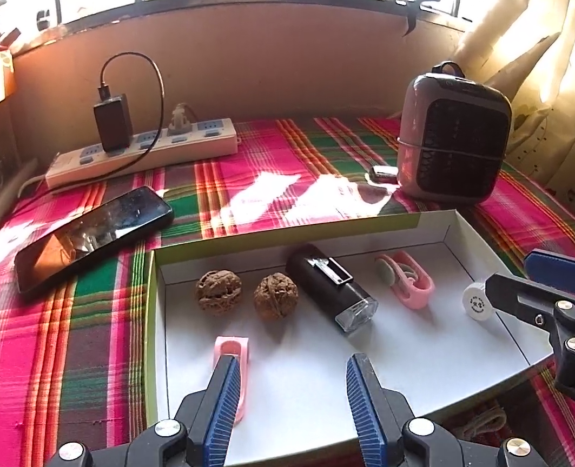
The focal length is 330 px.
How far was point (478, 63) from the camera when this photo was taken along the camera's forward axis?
470 millimetres

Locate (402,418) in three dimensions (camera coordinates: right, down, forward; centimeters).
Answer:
(3.1, 4.9, 7.6)

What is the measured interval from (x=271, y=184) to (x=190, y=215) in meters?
0.091

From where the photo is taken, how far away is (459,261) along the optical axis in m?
0.254

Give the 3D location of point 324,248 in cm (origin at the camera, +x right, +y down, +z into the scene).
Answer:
(2.7, 1.1, 24.5)

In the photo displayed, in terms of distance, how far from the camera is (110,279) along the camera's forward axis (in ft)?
0.771

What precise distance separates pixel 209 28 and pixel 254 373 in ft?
1.600

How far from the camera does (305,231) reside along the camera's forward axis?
23.3cm

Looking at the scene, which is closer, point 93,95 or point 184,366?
point 184,366

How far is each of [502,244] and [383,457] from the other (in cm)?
29.3

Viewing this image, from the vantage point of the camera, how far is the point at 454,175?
0.300 meters

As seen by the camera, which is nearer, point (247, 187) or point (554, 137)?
point (247, 187)

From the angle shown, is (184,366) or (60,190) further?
(60,190)

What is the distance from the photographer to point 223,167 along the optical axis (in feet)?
1.225

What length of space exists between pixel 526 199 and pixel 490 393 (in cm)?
33.7

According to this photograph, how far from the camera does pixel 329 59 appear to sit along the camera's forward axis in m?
0.499

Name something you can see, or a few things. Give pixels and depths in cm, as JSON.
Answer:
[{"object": "pink clip", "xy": [406, 279], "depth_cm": 21.5}, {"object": "black lighter", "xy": [330, 292], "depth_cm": 20.3}, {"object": "white box", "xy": [183, 344], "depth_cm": 19.1}, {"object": "small white cap", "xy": [477, 301], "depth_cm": 20.1}]

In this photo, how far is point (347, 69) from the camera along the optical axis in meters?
0.514
